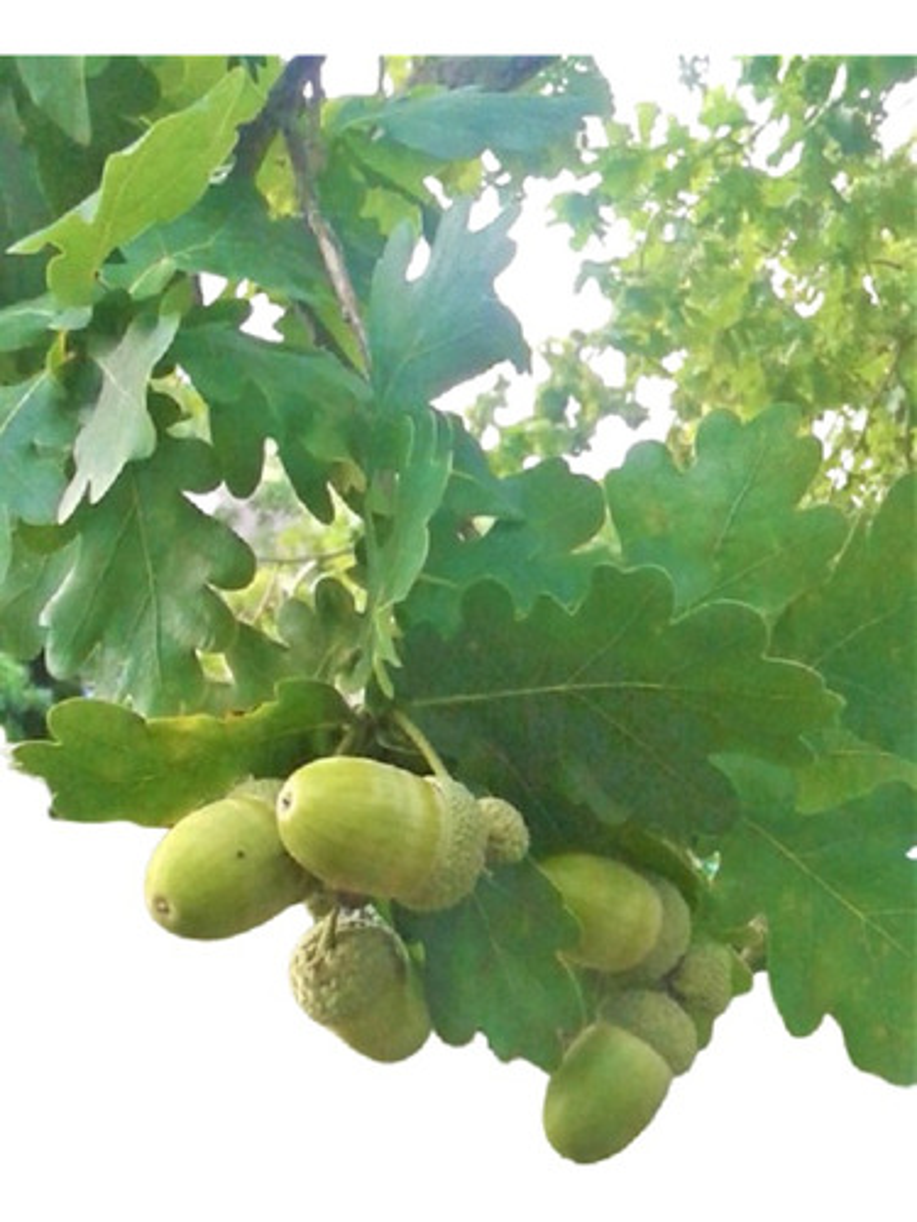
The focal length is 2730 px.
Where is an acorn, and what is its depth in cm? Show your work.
Position in the image: (382, 832)
Edge pixels: (277, 800), (482, 861)
Size in pixels = √((482 − 277)² + (861 − 800)²) = 214 px
Actual size ≈ 2.9 cm
Depth = focal length × actual size ÷ size in pixels = 2730 × 2.9 ÷ 214 = 37.0 cm
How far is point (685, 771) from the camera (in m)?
0.39
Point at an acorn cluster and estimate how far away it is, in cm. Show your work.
Position in the image: (436, 868)
Edge pixels: (182, 819), (710, 1035)
Size in pixels = √((710 − 182)² + (1035 − 819)²) = 570 px
Actual size ≈ 8.1 cm
Depth = focal length × actual size ÷ size in pixels = 2730 × 8.1 ÷ 570 = 38.8 cm
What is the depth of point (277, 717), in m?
0.40
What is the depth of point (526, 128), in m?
0.54
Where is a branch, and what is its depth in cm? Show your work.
Position in the image: (314, 213)
Edge pixels: (316, 62), (368, 367)
Size in pixels = √((368 − 316)² + (367 − 62)²) = 309 px
Actual size ≈ 5.9 cm
Depth = focal length × actual size ÷ size in pixels = 2730 × 5.9 ÷ 309 = 52.1 cm
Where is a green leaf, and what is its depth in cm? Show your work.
Position in the image: (610, 705)
Edge pixels: (399, 690), (835, 714)
Size in pixels = √((835 − 399)² + (714 − 690)²) = 437 px
Actual size ≈ 6.3 cm
Depth = focal length × actual size ÷ size in pixels = 2730 × 6.3 ÷ 437 = 39.4 cm
